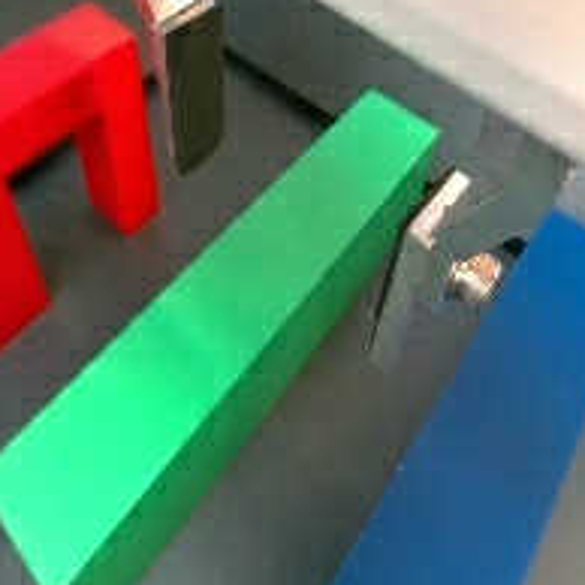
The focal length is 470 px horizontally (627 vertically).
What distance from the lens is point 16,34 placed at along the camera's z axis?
231mm

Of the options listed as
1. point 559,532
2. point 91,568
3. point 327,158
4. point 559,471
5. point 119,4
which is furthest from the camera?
point 119,4

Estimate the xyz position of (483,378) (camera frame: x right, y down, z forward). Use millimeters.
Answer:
(59, 20, 151)

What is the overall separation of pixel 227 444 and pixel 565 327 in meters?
0.118

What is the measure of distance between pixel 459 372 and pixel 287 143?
5.92 inches

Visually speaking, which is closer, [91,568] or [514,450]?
[91,568]

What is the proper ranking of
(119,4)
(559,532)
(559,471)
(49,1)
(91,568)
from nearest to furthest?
(91,568) < (559,471) < (559,532) < (49,1) < (119,4)

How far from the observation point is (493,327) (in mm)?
162

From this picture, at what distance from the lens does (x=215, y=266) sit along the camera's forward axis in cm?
16.6

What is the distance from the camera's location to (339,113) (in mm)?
269

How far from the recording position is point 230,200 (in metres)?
0.239

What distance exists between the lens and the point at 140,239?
221 mm

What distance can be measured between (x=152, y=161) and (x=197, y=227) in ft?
0.102

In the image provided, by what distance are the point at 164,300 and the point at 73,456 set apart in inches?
1.90

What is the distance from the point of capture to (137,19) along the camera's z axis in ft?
0.903

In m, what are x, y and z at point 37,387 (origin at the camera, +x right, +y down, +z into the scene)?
(-0.100, 0.028, 0.176)

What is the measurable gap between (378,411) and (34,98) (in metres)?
0.151

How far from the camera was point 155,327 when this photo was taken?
15.1 cm

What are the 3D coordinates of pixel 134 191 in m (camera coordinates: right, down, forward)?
(-0.073, -0.035, 0.214)

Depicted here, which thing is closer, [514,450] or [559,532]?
[514,450]

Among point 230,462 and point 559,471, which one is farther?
point 230,462

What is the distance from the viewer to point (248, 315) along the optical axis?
157mm

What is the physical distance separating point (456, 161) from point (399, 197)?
5.3 cm
